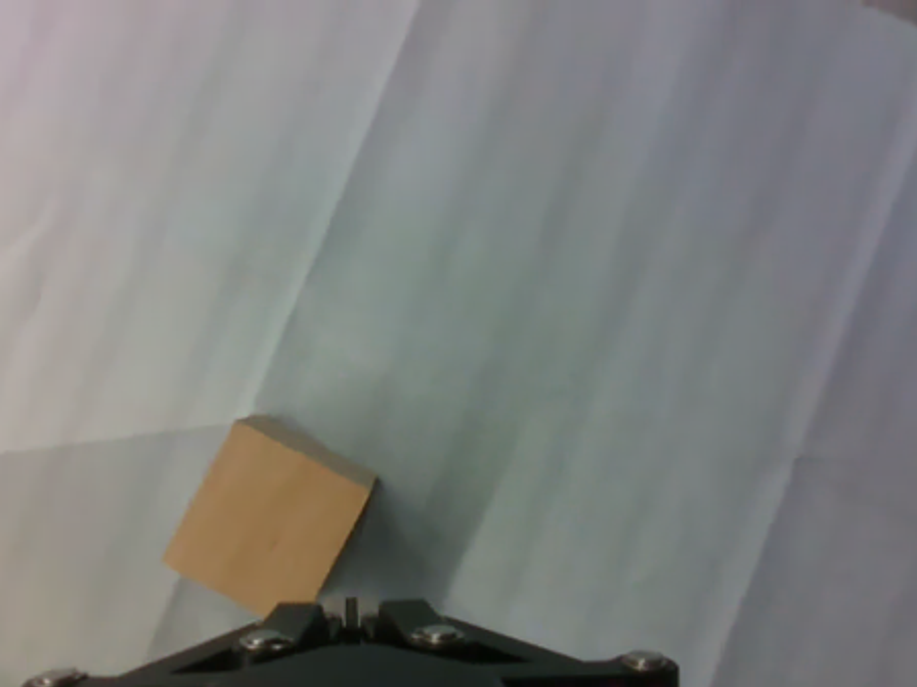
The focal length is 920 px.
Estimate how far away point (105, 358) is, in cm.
40.2
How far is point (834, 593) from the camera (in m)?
0.393
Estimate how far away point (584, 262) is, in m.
0.398
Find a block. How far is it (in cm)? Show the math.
Pixel: (273, 512)
Edge pixels: (203, 483), (339, 555)
Span in the image = √((339 - 203)² + (555 - 483)²) = 154 px
Real span ≈ 5.7 cm
Distance from the camera = focal length · real span / span in the image = 920 · 5.7 / 154 = 34.1 cm
